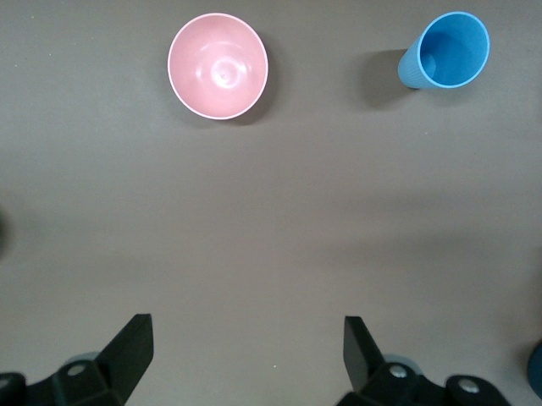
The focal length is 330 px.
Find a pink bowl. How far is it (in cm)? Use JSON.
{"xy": [217, 59], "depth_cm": 47.4}
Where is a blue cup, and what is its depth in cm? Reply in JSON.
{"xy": [449, 55], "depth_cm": 43.9}
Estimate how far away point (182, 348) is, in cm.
58.7
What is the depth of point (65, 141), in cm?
51.6
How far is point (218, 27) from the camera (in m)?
0.445
